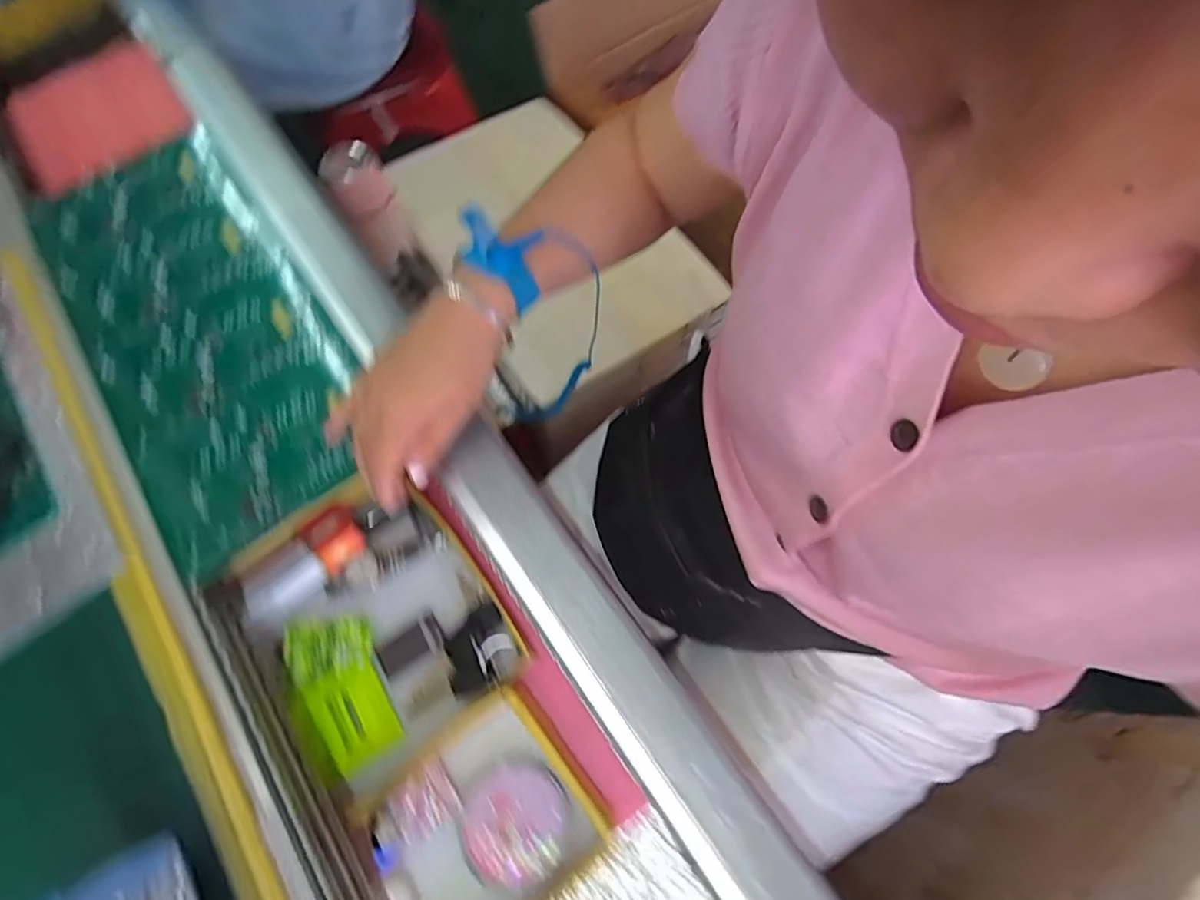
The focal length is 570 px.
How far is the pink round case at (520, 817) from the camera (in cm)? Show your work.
Edge pixels: (512, 758), (513, 892)
True size ≈ 8.8 cm
Size in the image = sqrt((513 - 512)^2 + (892 - 758)^2) = 134 px
Depth = focal length * true size / size in the image = 570 * 8.8 / 134 = 37.4 cm
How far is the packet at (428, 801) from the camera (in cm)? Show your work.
Edge pixels: (388, 839), (455, 786)
True size ≈ 5.8 cm
Size in the image = sqrt((455 - 388)^2 + (839 - 786)^2) = 85 px
Depth = focal length * true size / size in the image = 570 * 5.8 / 85 = 38.9 cm
